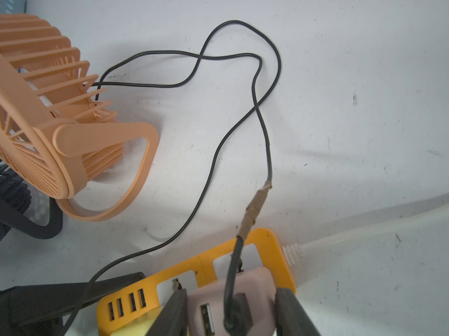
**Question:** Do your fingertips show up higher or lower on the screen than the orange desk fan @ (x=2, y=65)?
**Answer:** Lower.

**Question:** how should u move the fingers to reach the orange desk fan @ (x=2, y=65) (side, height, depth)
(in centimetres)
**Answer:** Left 13.1 centimetres, up 9.4 centimetres, forward 6.9 centimetres.

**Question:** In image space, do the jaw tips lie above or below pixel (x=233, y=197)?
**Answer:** Below.

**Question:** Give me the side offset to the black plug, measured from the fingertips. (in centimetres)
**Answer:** Right 0.3 centimetres.

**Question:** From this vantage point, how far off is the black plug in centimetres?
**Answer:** 7.5 centimetres.

